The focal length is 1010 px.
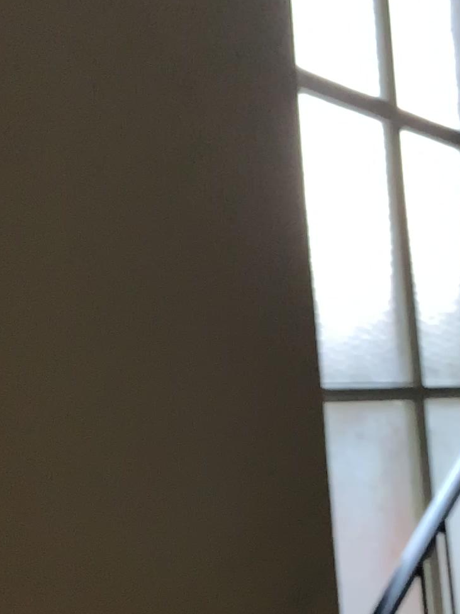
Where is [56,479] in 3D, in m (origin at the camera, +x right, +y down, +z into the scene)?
(-0.29, 0.29, 1.70)

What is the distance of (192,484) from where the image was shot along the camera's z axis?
1958 mm

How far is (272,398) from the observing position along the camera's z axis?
7.18 feet

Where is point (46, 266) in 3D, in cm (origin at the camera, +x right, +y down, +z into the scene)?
(-31, -7, 175)

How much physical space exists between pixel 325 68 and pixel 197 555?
5.55 feet

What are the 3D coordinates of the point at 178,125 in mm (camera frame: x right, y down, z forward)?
(-102, -363, 2062)

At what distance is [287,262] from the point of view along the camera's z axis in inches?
90.0

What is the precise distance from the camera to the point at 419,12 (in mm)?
3547

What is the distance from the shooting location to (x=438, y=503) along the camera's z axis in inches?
86.6

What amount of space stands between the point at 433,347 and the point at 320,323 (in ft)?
2.28

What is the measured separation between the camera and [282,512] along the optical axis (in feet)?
7.08

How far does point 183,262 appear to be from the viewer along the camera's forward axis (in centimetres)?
202

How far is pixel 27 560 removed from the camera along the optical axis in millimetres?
1637

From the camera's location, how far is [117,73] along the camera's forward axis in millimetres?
1941
